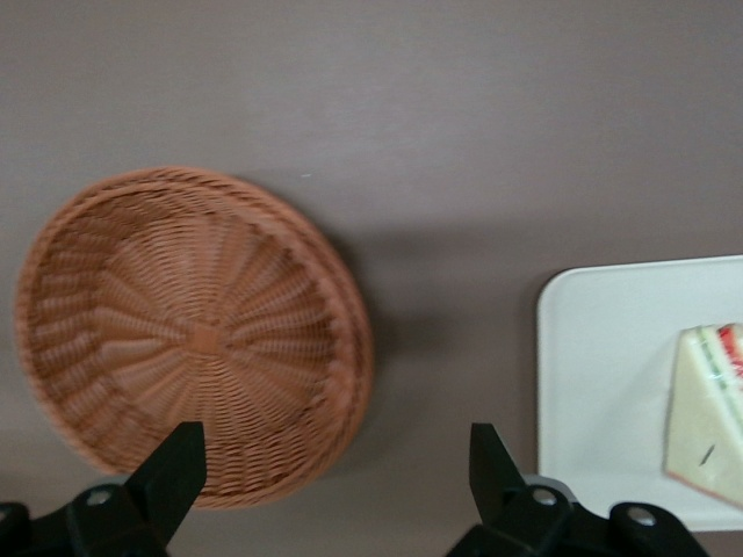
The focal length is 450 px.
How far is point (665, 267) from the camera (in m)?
0.372
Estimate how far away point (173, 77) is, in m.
0.360
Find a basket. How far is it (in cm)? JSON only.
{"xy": [184, 298], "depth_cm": 39.3}
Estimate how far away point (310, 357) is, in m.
0.400
